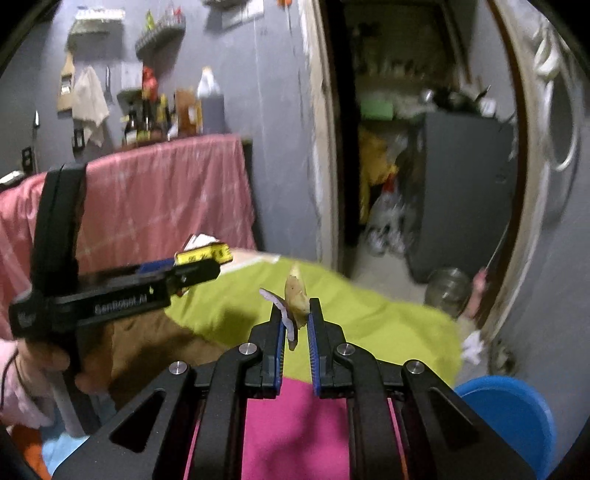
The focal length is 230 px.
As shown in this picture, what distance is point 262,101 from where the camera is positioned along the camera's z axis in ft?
1.971

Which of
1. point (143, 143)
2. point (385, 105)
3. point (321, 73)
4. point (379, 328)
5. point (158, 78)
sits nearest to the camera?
point (379, 328)

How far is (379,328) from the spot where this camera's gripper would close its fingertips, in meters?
0.137

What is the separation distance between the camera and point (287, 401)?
0.538ft

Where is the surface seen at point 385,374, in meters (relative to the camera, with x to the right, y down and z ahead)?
(0.031, 0.043, 0.063)

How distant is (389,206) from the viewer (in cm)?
142.0

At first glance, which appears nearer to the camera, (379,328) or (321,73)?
(379,328)

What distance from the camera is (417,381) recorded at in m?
0.053

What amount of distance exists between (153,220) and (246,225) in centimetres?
31.5

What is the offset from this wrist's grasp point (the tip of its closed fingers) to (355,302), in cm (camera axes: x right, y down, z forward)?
(7.9, 3.5, 14.8)

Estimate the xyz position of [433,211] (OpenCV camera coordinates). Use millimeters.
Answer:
(618, -154, 853)

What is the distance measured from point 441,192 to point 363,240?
776 millimetres

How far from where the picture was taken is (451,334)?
20.0cm

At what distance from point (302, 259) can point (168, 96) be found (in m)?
0.893

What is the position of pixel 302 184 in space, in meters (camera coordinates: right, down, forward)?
(0.029, -0.190, 0.683)

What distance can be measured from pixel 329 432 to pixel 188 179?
0.517 meters

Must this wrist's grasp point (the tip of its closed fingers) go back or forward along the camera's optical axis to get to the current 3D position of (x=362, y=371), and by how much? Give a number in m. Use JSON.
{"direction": "back", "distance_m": 0.067}

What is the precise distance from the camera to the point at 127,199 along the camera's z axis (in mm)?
333

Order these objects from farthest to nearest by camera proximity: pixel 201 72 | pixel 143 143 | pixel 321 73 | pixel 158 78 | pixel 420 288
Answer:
1. pixel 420 288
2. pixel 158 78
3. pixel 201 72
4. pixel 321 73
5. pixel 143 143

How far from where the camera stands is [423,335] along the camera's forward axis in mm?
190

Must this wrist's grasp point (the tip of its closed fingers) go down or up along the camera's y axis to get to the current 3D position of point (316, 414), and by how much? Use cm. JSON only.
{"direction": "down", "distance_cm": 10.3}

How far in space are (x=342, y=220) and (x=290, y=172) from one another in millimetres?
267

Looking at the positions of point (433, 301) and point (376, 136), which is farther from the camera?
point (376, 136)

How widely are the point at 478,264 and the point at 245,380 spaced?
1208 millimetres

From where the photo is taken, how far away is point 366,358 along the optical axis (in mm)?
68

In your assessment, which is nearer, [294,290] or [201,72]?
[294,290]

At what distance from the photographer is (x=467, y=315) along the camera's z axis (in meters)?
0.765
